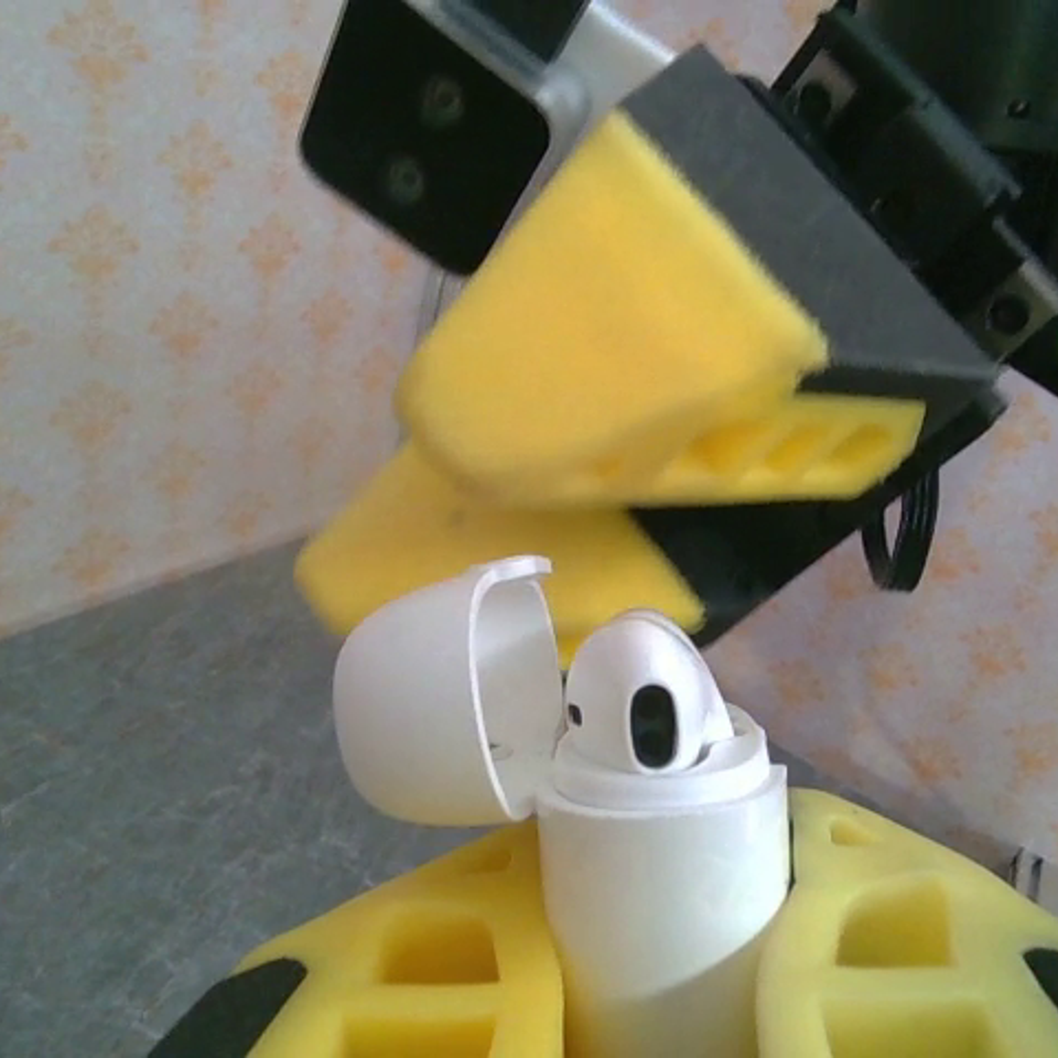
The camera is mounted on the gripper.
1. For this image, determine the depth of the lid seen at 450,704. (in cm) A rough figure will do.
Its depth is about 6 centimetres.
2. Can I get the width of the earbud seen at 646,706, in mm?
12 millimetres
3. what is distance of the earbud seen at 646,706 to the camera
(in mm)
About 66 millimetres from the camera.
